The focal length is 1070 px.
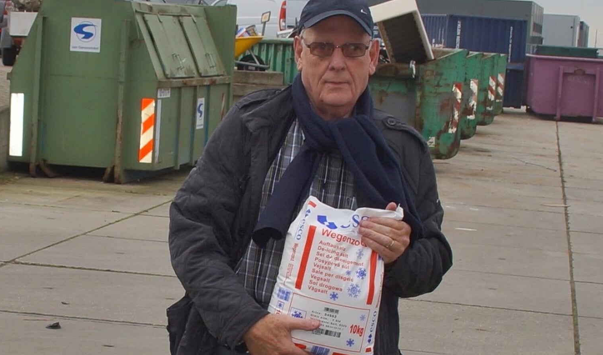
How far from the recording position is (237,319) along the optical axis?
8.48 ft

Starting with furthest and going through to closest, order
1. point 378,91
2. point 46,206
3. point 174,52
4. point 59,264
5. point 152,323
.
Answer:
point 378,91 → point 174,52 → point 46,206 → point 59,264 → point 152,323

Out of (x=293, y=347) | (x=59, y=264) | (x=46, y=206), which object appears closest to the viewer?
(x=293, y=347)

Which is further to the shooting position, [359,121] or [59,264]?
[59,264]

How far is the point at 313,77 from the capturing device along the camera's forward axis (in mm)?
2780

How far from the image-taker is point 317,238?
8.43 feet

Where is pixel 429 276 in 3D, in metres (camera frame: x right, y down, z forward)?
(0.33, 0.26, 2.79)

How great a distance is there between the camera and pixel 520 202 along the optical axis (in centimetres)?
1179

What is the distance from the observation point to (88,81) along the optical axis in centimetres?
1103

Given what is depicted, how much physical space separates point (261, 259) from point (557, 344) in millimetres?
3871

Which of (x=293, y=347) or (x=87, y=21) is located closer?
(x=293, y=347)

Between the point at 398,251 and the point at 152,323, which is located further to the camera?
the point at 152,323

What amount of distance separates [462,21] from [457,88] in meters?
13.8

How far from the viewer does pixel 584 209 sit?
11.5 m

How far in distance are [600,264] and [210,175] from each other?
643 centimetres

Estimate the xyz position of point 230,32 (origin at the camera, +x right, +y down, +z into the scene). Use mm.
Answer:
(-842, -1714, 12729)

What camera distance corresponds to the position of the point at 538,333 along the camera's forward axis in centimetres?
638

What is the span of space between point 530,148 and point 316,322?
53.9 feet

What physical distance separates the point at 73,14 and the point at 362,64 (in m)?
8.72

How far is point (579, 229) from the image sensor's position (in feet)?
33.6

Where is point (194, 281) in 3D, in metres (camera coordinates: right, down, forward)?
(-0.26, 0.26, 2.67)

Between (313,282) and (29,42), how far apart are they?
9073mm

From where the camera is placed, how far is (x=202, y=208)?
272 centimetres
